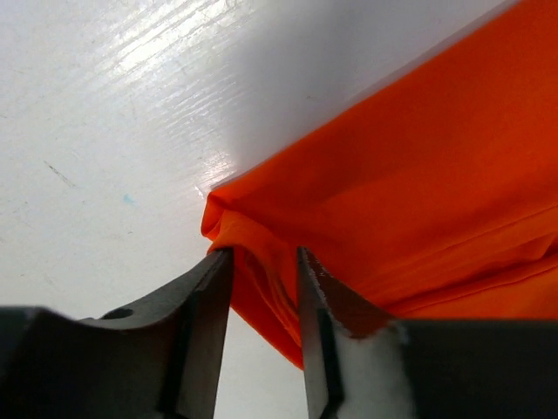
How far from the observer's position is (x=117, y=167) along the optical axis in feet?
0.535

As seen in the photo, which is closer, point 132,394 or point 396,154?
point 132,394

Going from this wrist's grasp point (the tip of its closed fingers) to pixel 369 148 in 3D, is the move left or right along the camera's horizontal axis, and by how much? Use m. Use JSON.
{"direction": "right", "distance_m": 0.046}

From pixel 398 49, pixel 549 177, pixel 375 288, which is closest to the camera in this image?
pixel 398 49

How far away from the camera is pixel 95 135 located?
154 mm

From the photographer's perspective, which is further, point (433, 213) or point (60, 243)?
point (60, 243)

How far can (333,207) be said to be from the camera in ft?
0.541

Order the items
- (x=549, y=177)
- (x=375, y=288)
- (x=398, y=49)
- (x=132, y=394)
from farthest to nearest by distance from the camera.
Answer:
(x=375, y=288)
(x=549, y=177)
(x=398, y=49)
(x=132, y=394)

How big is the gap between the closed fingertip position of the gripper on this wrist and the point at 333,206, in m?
0.041

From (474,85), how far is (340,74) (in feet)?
0.171

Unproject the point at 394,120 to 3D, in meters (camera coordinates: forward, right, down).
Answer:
(0.141, 0.049, -0.038)

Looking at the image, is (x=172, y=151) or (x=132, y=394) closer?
(x=132, y=394)

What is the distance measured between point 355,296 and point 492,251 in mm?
115

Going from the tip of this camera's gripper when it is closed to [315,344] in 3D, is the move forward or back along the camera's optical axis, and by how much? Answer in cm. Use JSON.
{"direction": "back", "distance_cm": 7.1}

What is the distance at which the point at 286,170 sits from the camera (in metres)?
0.157

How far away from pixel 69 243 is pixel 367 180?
0.167 m

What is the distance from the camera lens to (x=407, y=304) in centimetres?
19.5

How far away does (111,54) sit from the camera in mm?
133

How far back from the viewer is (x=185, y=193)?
0.171m

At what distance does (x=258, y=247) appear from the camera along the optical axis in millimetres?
153

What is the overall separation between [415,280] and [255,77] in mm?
132

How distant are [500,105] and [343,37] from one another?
69 mm

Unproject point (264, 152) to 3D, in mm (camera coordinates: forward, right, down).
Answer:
(157, -6, -27)

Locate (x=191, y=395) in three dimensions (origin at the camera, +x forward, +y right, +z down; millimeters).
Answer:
(84, -21, 46)

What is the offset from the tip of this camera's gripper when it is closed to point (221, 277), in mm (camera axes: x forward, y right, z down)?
(-28, -14, 6)

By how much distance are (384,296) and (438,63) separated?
0.400ft

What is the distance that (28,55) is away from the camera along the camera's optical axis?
5.27 inches
